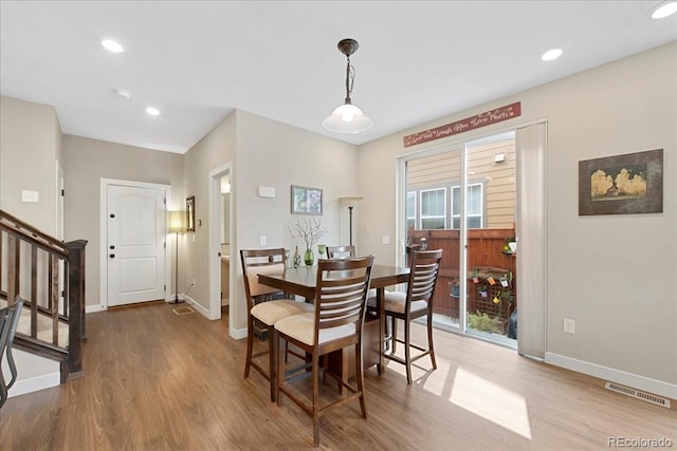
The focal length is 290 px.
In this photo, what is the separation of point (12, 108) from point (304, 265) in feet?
12.0

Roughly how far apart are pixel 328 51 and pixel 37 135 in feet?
11.4

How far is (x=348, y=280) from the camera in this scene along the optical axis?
182 centimetres

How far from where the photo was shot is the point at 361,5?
1.90 m

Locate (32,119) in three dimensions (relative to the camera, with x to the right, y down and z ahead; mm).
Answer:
(-3437, -1187, 3295)

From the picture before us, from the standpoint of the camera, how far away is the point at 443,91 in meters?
3.05

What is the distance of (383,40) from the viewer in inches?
88.2

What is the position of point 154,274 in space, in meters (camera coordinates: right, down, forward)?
(-3.22, 0.85, 5.14)

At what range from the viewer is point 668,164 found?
2.26 meters

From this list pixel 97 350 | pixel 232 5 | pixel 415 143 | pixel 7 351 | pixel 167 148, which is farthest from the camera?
pixel 167 148

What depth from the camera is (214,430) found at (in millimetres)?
1888

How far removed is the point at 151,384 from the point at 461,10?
12.0ft

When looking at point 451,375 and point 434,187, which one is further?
point 434,187

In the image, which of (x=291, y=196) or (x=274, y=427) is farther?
(x=291, y=196)

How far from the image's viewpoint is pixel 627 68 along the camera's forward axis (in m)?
2.44

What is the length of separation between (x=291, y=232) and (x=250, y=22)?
8.07 feet

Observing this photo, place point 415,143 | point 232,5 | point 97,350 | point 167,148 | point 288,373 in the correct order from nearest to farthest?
1. point 232,5
2. point 288,373
3. point 97,350
4. point 415,143
5. point 167,148

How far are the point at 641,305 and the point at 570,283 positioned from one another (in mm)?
471

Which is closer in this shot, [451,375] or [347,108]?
[347,108]

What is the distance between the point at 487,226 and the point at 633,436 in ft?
6.95

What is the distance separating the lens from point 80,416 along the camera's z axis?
202cm

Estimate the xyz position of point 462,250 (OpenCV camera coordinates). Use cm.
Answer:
(152, 31, 360)

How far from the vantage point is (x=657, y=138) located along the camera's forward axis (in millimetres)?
2307
